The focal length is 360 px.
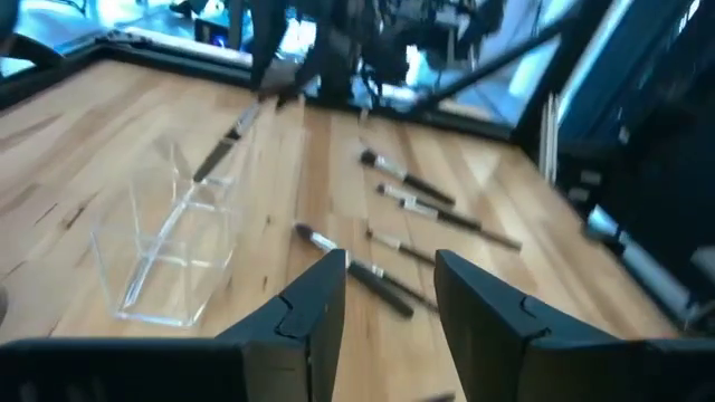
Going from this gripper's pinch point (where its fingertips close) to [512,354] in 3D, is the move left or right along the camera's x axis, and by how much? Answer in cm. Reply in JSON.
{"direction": "right", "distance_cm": 1.7}

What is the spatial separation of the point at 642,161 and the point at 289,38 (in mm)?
744

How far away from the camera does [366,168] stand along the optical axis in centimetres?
47.6

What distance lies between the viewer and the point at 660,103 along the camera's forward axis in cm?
64.6

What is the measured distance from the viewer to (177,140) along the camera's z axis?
41.9 centimetres

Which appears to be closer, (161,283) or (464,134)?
(161,283)

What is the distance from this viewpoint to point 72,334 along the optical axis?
22.0cm

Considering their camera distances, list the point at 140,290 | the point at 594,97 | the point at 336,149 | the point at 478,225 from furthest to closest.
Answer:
1. the point at 594,97
2. the point at 336,149
3. the point at 478,225
4. the point at 140,290

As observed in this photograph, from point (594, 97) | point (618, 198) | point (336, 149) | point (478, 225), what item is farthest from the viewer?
point (594, 97)

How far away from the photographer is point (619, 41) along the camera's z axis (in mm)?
2504

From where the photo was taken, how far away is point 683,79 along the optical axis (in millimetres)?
637

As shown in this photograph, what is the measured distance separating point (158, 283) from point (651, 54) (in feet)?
9.677

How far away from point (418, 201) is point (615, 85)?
2.758 metres

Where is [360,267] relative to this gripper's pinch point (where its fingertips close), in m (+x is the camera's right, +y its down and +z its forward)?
(-0.010, 0.036, 0.208)

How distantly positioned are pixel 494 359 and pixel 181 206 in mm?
328

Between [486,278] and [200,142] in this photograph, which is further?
[200,142]

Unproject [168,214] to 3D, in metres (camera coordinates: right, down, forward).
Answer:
(-0.171, 0.009, 0.320)

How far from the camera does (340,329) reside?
91 mm

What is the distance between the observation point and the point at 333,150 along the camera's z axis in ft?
1.617

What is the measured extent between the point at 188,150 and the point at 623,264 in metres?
0.541

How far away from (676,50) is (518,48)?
2.245 metres

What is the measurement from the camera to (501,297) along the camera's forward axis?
0.074 meters

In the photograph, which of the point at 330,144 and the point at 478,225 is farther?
the point at 330,144

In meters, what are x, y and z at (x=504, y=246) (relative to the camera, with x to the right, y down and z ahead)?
(0.165, 0.048, 0.411)

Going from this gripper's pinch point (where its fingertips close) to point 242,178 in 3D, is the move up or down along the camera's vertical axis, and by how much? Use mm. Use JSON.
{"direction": "up", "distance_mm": 48}

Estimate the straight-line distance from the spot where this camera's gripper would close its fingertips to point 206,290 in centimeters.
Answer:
20.8

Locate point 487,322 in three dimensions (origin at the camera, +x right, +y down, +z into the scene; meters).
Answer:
(0.026, 0.024, 0.072)
